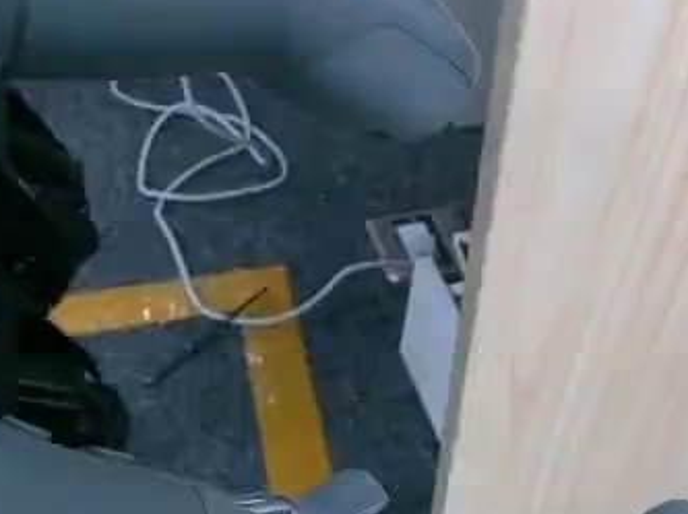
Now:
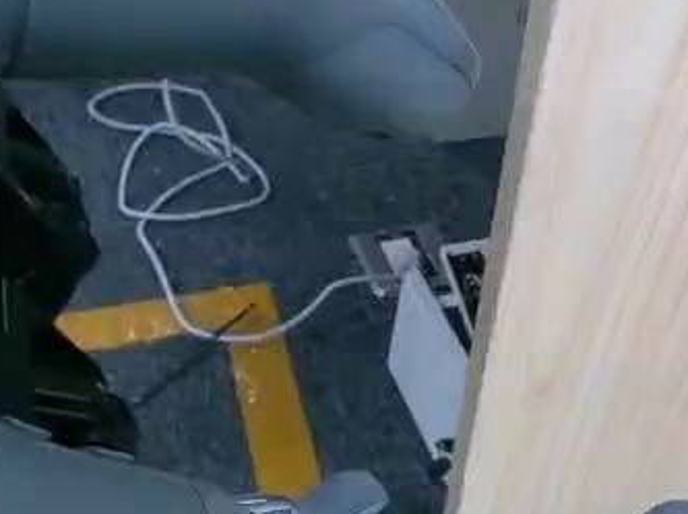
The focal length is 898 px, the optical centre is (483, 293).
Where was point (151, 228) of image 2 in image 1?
[169, 208]
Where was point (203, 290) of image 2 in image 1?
[218, 271]
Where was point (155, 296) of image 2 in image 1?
[171, 277]
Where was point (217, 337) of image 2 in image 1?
[232, 319]
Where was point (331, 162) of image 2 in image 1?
[350, 144]
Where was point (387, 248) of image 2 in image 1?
[403, 233]
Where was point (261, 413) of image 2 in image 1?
[272, 397]
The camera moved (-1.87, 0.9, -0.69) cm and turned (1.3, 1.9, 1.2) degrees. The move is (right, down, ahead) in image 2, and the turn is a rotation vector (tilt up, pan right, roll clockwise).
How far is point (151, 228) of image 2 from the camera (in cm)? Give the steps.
In image 1: (169, 208)
Lens distortion: small
With the camera's turn undone = (169, 208) rotated by (-1.3, -1.9, -1.2) degrees = (134, 235)
Disparity in x = 134 - 151 = -17 px
Pixels from centre = 134 - 483 = -349 px
Depth = (focal length · move right - pixels from centre · move ahead) / disparity = (898 · (-1.87) - (-349) · (-0.69)) / (-17) = (-1679.26 - 240.81) / (-17) = -1920.07 / (-17) = 112.9 cm
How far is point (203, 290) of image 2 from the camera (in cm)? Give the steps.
In image 1: (218, 271)
Lens distortion: small
With the camera's turn undone = (218, 271) rotated by (-1.3, -1.9, -1.2) degrees = (185, 297)
Disparity in x = 185 - 203 = -18 px
Pixels from centre = 185 - 483 = -298 px
Depth = (focal length · move right - pixels from centre · move ahead) / disparity = (898 · (-1.87) - (-298) · (-0.69)) / (-18) = (-1679.26 - 205.62) / (-18) = -1884.88 / (-18) = 104.7 cm
